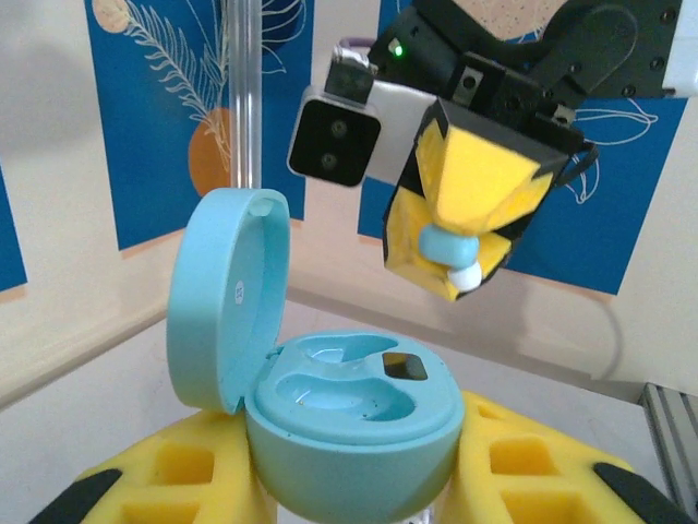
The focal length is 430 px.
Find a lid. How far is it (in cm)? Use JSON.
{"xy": [233, 302], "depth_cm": 8.4}
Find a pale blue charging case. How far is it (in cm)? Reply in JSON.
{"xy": [333, 453], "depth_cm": 6.1}
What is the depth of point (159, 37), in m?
0.60
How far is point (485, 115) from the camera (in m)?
0.20
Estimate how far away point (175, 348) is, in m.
0.06
